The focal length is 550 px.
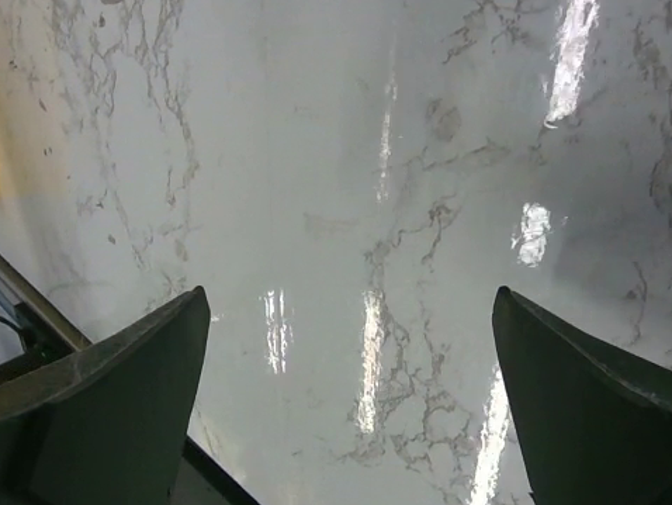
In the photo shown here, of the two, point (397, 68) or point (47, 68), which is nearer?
point (397, 68)

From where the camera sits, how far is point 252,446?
341mm

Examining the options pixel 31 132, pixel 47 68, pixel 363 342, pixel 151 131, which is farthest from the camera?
pixel 31 132

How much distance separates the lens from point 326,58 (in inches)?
7.31

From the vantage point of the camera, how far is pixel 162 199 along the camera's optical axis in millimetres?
306

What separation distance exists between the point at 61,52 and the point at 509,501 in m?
0.337

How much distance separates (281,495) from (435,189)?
0.242 metres

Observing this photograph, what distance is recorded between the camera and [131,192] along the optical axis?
33.1cm

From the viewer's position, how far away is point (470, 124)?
0.157 m

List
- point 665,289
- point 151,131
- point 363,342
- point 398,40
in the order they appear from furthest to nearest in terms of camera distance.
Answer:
point 151,131 > point 363,342 > point 398,40 > point 665,289

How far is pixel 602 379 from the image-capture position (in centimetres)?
8.6

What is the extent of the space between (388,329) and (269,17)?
0.125m

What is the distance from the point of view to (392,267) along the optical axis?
20.1 cm

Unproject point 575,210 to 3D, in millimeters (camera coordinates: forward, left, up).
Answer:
(144, -64, 11)

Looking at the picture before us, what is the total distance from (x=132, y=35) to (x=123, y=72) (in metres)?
0.026

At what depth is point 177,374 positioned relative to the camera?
0.127 metres

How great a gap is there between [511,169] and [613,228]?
0.032 m

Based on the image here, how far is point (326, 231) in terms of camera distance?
0.219 metres

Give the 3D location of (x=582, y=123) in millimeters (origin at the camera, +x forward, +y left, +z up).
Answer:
(135, -62, 33)

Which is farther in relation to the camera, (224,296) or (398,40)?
(224,296)

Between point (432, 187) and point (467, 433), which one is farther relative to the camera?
point (467, 433)

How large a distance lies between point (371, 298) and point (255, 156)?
0.256ft

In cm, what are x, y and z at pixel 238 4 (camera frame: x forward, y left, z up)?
(20.7, 3.7, 9.5)
